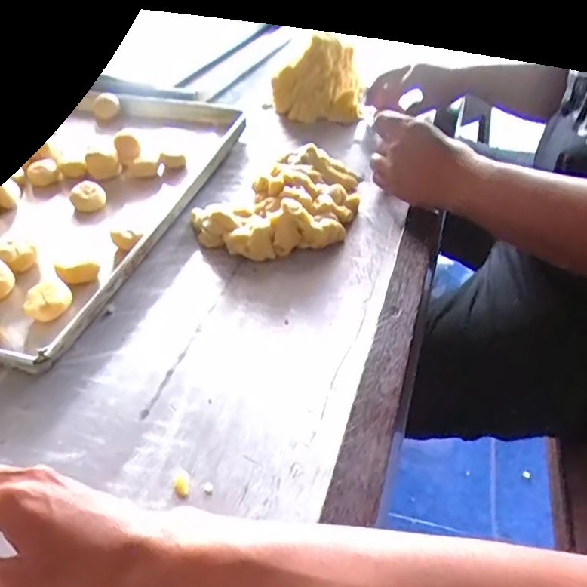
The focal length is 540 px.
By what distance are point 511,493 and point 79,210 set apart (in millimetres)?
959

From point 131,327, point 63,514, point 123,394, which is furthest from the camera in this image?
point 131,327

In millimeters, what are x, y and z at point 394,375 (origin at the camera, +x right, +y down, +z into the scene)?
(80, 65, 424)

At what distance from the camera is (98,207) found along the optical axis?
2.030 feet

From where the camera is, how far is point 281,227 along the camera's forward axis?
545 mm

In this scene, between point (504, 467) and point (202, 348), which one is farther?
point (504, 467)

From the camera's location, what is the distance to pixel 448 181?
1.985 feet

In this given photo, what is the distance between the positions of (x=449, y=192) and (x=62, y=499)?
49.9cm

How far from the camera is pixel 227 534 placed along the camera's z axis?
0.314 meters

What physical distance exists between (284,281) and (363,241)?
0.103 meters

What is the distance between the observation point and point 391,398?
0.404 metres

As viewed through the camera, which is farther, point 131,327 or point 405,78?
point 405,78

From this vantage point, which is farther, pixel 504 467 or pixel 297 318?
pixel 504 467

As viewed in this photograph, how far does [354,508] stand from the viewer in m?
0.340

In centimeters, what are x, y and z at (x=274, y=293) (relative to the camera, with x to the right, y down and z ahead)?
(-1.8, 0.0, 51.2)

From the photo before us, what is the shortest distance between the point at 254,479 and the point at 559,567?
0.193 m

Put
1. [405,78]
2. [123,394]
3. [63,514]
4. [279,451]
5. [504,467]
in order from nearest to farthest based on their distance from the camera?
[63,514], [279,451], [123,394], [405,78], [504,467]

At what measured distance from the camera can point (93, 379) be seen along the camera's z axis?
0.437 meters

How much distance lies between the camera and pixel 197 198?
64.1 cm

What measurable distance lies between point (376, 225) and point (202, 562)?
1.330 feet

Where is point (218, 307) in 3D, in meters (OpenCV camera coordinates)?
(-0.070, 0.013, 0.501)

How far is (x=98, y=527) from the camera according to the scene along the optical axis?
289 millimetres
